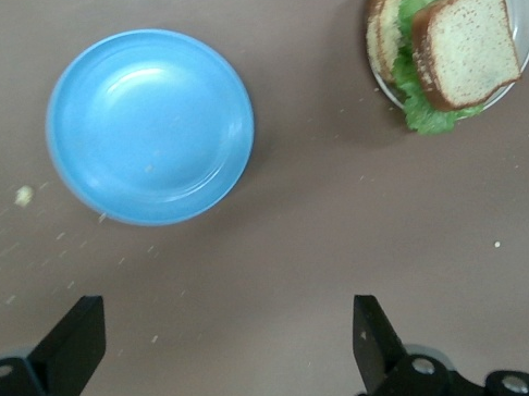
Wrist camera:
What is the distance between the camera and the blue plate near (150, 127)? 43.5 cm
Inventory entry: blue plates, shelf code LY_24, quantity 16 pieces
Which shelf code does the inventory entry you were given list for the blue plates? LY_24
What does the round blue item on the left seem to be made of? Probably plastic
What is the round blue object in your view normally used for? It is normally used for holding or serving food.
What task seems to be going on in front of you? It looks like a sandwich is being made or served.
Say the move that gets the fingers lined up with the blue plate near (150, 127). Left by 10.0 cm, up by 5.6 cm
